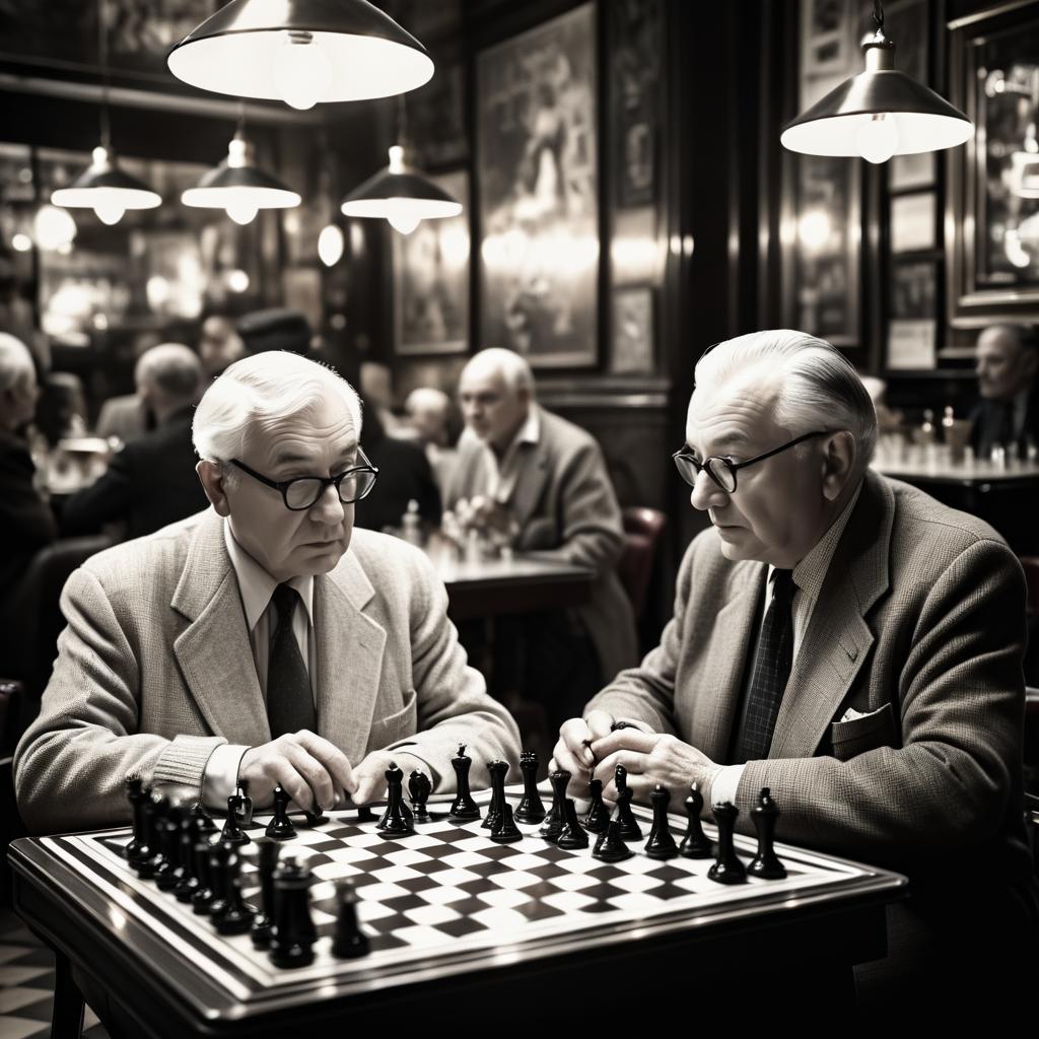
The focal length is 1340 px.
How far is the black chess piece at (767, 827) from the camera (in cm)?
192.6
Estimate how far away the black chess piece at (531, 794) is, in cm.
228.1
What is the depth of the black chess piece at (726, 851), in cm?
191.4
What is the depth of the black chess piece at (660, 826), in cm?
204.5
